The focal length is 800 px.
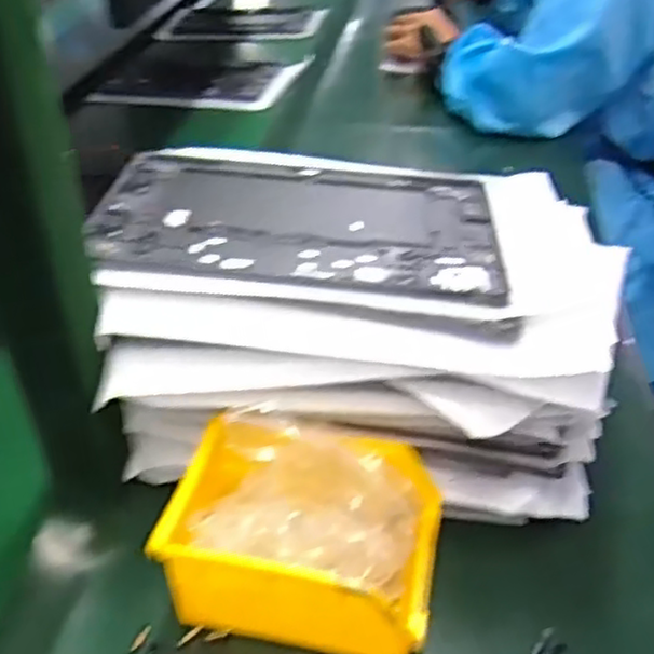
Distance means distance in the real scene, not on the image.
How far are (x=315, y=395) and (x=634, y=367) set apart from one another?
0.311 metres

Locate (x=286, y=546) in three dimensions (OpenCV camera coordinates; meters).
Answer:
(-0.023, 0.124, 0.441)

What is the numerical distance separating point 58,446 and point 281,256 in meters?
0.174

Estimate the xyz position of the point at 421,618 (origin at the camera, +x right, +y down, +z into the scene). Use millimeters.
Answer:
(47, 147, 397)

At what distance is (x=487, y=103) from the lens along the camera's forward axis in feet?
3.403

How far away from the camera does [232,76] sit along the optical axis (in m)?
1.267

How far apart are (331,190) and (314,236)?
0.066 meters

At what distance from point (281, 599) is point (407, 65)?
1.001m

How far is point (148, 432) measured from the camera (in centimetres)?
49.5

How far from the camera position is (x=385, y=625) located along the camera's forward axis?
381 mm

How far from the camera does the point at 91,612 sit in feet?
1.410

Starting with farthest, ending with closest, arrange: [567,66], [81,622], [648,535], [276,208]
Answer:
1. [567,66]
2. [276,208]
3. [648,535]
4. [81,622]

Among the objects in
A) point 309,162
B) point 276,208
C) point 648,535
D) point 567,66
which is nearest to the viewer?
point 648,535

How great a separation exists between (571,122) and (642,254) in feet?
0.705

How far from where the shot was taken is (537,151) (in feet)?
3.561

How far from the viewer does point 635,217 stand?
1.102m

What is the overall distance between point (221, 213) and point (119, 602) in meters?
0.255

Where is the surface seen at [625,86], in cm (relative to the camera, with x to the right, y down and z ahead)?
(36.7, -29.5, 103.1)

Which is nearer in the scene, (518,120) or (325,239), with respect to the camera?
(325,239)

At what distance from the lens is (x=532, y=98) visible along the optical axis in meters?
0.987

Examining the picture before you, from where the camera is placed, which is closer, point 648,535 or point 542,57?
point 648,535

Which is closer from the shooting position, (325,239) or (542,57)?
(325,239)

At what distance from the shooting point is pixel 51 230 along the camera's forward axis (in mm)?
386
